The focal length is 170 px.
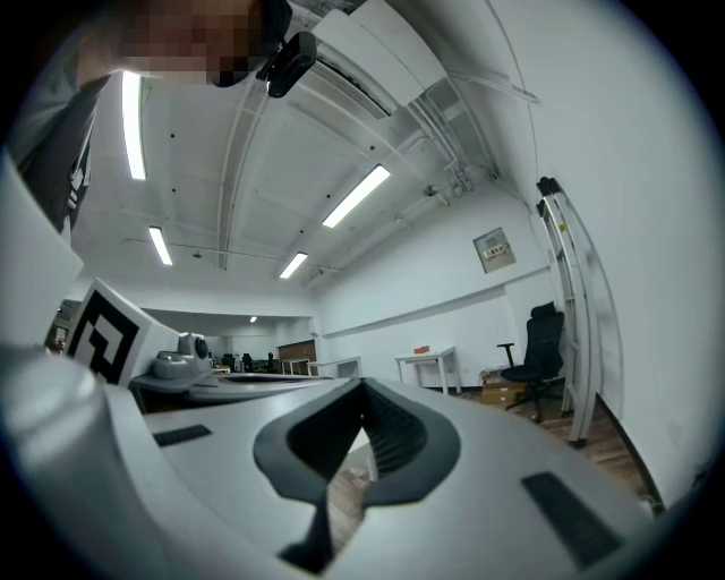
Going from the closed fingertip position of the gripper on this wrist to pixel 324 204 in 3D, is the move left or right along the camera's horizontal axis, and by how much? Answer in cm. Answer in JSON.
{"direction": "left", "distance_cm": 65.9}

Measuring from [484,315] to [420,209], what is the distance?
1.991m

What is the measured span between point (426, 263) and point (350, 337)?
8.402 feet

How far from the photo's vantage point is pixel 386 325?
3.425 m

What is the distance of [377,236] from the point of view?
10.843ft

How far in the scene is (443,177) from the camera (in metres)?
2.124

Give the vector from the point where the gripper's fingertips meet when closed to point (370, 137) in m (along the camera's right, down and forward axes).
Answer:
(0.097, -1.985, 1.585)

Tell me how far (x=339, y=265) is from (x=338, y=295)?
0.796 meters

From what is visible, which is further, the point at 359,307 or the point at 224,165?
the point at 359,307

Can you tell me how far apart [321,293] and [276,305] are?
1.353 m

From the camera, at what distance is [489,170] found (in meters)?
1.828

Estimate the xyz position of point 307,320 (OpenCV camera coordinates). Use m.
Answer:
(-1.882, 0.892, 5.560)

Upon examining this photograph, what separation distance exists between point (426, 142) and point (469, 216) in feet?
4.100

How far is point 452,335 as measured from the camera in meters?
2.465

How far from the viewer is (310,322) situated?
516.2 centimetres

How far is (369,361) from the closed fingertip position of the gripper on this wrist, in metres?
3.886

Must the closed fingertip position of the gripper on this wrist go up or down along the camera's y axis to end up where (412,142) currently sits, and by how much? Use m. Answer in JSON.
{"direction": "up", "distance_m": 1.847}

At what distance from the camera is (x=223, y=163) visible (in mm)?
1508

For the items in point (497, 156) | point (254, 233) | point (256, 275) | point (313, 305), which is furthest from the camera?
point (313, 305)

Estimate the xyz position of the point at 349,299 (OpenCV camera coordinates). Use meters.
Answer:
(-0.350, 0.153, 4.194)

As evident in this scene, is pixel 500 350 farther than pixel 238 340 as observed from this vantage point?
No

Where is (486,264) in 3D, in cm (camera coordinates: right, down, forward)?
(171.5, -40.5, 208.3)

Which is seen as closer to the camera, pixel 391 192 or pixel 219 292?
pixel 391 192

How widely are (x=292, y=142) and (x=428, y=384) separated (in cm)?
410.7

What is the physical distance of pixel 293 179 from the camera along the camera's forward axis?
2.139 metres

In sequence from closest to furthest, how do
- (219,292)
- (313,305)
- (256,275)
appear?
(219,292), (256,275), (313,305)

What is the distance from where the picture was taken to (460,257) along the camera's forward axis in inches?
92.93
